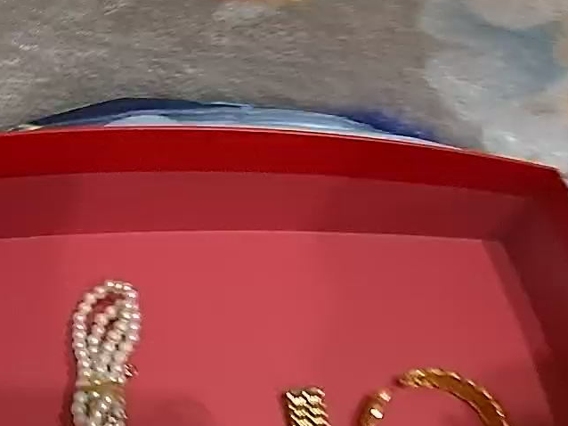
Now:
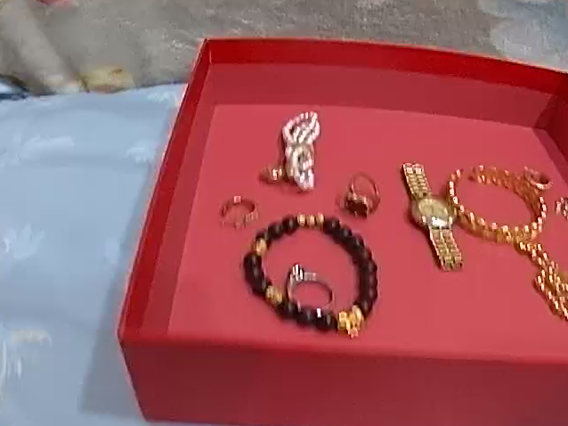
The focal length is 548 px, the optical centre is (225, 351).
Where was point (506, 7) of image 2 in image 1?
[461, 29]
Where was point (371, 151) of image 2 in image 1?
[230, 358]
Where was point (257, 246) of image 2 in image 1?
out of view
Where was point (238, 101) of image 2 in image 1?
out of view
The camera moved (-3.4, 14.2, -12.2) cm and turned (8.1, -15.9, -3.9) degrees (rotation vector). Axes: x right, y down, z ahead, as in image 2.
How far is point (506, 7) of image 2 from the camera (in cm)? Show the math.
Same point in image 1: (461, 29)
Lens distortion: too large to triangulate
Depth ≈ 30.7 cm
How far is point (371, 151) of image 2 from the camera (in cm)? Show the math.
Same point in image 1: (230, 358)
Lens distortion: too large to triangulate
Depth ≈ 29.0 cm
